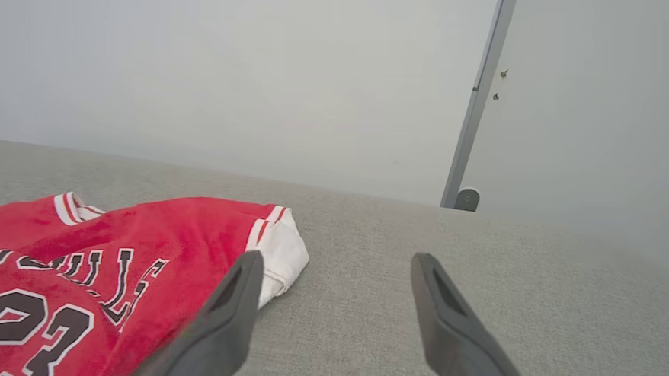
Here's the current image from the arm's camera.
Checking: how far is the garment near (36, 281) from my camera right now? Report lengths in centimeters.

That's 25.9 centimetres.

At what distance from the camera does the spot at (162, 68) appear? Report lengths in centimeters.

Roughly 66.1 centimetres from the viewpoint.

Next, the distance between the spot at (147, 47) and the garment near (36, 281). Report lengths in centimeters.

Just about 50.8 centimetres.

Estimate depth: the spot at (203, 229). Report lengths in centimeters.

Approximately 31.8 centimetres.

